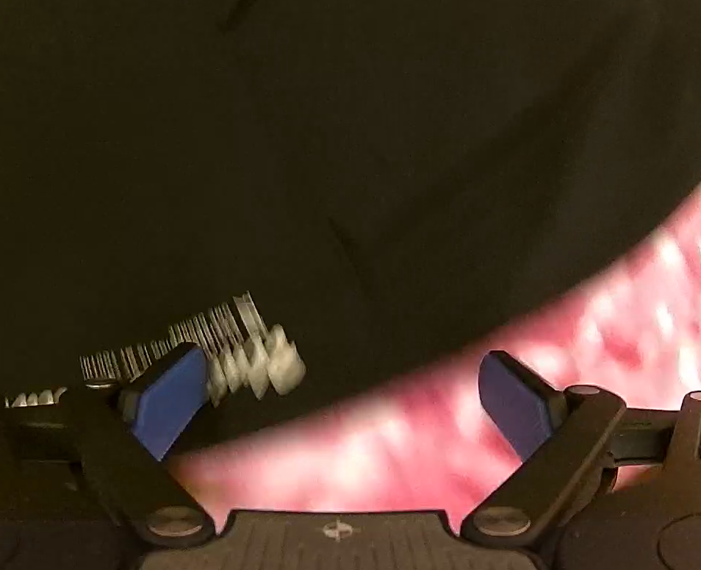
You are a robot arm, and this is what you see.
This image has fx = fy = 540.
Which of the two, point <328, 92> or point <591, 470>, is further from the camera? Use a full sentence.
From the camera's viewpoint, the farther of point <328, 92> and point <591, 470> is point <328, 92>.
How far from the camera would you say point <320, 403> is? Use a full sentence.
The distance between the lens and point <320, 403> is 16.9 cm.
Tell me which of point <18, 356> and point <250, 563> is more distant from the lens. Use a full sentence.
Depth comparison of point <18, 356> and point <250, 563>: the farther is point <18, 356>.
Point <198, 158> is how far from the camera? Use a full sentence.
The camera's distance to point <198, 158> comes out to 18.0 cm.
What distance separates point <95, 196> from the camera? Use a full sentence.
The camera is separated from point <95, 196> by 17.5 cm.
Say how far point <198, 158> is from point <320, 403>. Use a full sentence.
distance from point <198, 158> to point <320, 403> is roughly 9.1 cm
